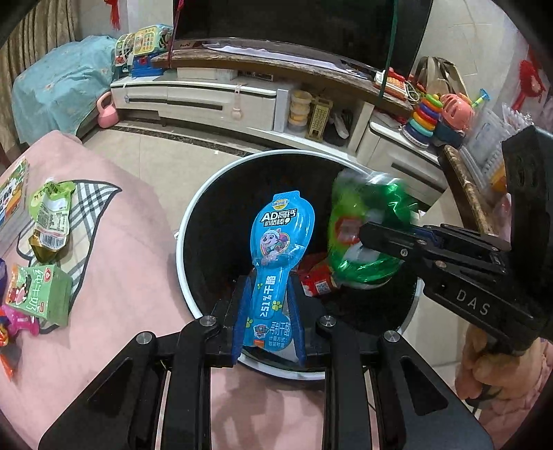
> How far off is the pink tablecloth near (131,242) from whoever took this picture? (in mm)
Looks like 163 mm.
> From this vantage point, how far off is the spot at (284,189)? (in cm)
Roughly 23.4 cm from the viewpoint.
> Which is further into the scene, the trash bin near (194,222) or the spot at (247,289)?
The trash bin near (194,222) is the more distant one.
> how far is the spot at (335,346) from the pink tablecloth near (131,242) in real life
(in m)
Roughly 0.177 m in a straight line.
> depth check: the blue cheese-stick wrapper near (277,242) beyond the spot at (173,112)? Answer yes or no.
no
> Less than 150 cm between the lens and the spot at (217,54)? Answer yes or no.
yes
